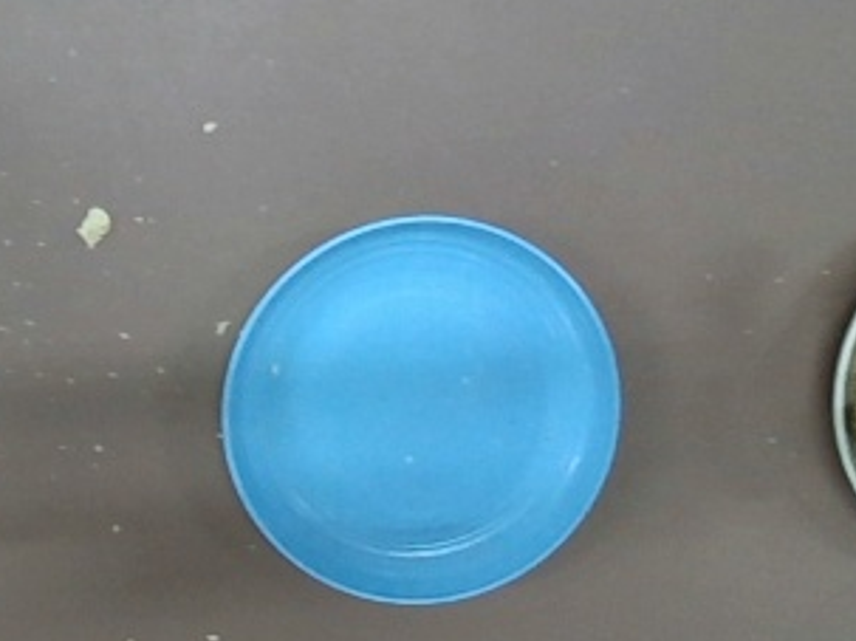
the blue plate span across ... 198 mm
